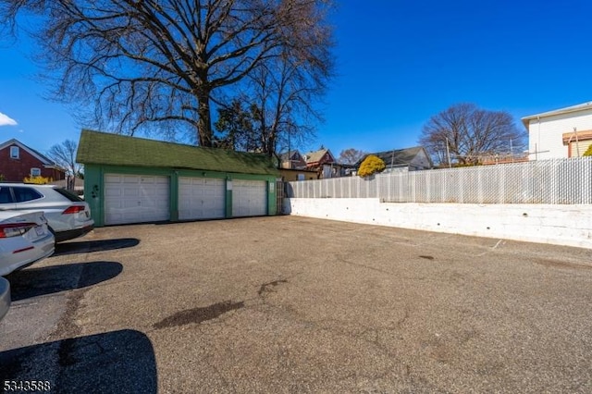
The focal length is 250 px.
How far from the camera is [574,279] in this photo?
4.31 m

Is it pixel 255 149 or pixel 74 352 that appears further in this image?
pixel 255 149

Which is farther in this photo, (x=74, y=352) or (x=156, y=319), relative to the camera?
(x=156, y=319)

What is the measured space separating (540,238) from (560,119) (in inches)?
435

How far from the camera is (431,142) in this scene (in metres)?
35.1

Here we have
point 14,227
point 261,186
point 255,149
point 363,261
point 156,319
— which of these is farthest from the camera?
point 255,149

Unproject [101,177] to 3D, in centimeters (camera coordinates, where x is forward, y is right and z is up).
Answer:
(1074, -827, 84)

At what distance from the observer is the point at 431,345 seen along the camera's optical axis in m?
2.38

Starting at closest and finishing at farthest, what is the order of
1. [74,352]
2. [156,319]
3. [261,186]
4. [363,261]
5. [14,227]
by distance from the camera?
[74,352], [156,319], [14,227], [363,261], [261,186]

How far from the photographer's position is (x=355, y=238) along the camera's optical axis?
27.3ft

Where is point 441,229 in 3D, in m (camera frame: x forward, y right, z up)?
(9.44, 5.44, -1.23)

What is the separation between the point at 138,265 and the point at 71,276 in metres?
0.99

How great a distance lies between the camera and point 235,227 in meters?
10.6

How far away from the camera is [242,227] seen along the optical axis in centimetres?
1062

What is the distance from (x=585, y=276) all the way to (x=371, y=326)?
15.5ft

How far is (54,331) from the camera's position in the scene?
2.62m

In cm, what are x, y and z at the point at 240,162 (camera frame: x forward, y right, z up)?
(1612, -357, 221)

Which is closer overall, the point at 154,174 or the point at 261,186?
the point at 154,174

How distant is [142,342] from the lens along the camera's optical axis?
7.91 feet

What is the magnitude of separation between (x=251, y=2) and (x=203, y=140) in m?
8.87

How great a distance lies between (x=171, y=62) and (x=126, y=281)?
608 inches

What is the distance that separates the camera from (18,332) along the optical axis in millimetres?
2592

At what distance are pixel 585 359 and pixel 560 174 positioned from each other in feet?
24.1
